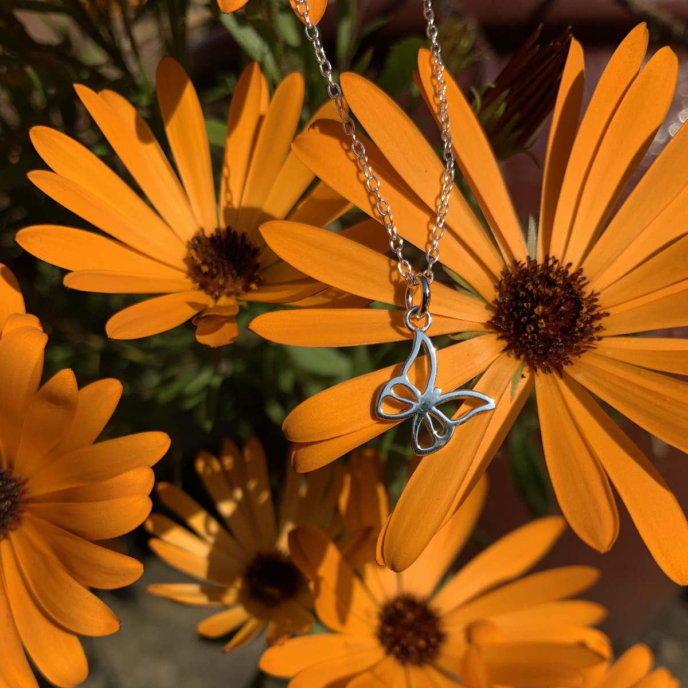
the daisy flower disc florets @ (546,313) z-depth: 5.2 inches
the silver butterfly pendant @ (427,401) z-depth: 4.6 inches
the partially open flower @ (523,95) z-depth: 5.1 inches
